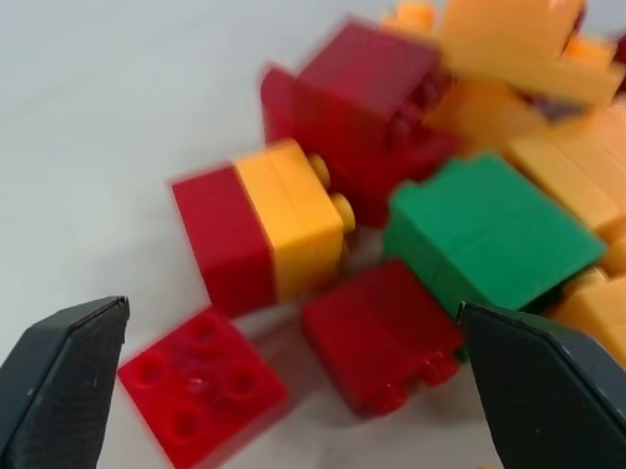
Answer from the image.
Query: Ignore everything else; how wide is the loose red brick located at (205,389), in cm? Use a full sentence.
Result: The loose red brick located at (205,389) is approximately 3.2cm in width.
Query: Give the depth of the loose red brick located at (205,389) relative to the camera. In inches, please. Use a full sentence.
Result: The loose red brick located at (205,389) sits 4.8in from the camera.
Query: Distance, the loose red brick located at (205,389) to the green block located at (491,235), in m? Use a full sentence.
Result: The estimated distance from the green block located at (491,235) to the loose red brick located at (205,389) is 0.079m.
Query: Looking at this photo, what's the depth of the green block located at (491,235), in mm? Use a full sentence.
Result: Measured from the camera, the green block located at (491,235) is 119mm away.
